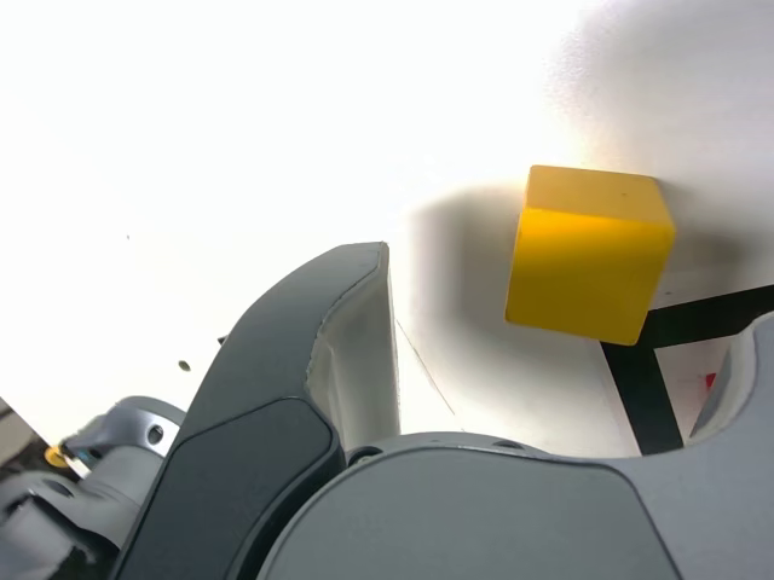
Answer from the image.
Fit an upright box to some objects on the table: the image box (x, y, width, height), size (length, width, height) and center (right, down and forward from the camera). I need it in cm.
yellow cube: [506, 166, 169, 178]; [4.0, 3.9, 4.1]; [6.3, -1.5, 15.3] cm

